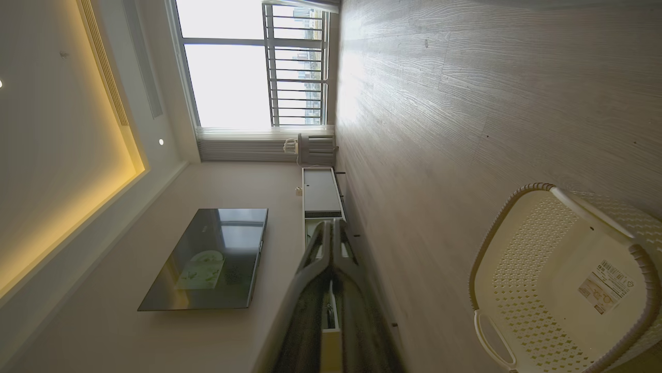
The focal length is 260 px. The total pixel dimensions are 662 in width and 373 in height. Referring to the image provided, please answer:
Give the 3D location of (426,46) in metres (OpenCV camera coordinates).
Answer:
(0.378, -0.542, 0.987)

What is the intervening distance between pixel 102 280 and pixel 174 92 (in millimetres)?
2510

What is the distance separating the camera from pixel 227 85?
362.3 centimetres

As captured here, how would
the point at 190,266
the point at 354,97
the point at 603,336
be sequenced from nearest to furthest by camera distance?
the point at 603,336 → the point at 190,266 → the point at 354,97

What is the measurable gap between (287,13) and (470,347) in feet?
12.68

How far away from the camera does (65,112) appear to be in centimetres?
232.9

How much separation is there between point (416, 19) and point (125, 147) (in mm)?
3405

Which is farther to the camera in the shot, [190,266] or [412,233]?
[190,266]

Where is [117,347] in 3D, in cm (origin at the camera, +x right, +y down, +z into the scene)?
(-136.3, 103.8, 158.2)

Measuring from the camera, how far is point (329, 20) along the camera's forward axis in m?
3.24

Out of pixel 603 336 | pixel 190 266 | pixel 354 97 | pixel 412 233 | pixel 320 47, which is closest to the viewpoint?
pixel 603 336

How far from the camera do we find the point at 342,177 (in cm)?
318.2

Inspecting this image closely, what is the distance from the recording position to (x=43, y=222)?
2.02m

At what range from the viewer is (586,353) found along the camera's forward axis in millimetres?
408

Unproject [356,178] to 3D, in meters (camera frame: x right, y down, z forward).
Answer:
(0.251, -0.070, 2.462)

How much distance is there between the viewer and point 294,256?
87.01 inches

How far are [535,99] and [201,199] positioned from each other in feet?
10.40

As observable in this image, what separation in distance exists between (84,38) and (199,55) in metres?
1.23

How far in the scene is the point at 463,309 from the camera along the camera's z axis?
81.5cm

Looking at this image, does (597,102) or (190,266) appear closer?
(597,102)

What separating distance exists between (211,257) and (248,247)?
0.31 m

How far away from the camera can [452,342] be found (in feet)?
2.91
